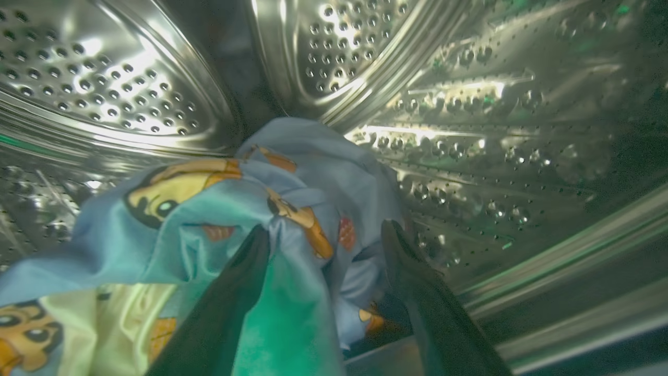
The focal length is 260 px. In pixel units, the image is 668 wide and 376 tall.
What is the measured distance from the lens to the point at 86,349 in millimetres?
111

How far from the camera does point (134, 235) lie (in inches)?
3.30

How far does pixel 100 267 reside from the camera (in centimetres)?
8.4

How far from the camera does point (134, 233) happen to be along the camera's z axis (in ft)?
0.274

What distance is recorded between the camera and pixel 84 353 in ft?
0.361

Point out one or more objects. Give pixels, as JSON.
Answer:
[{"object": "clothes", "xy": [218, 209]}]
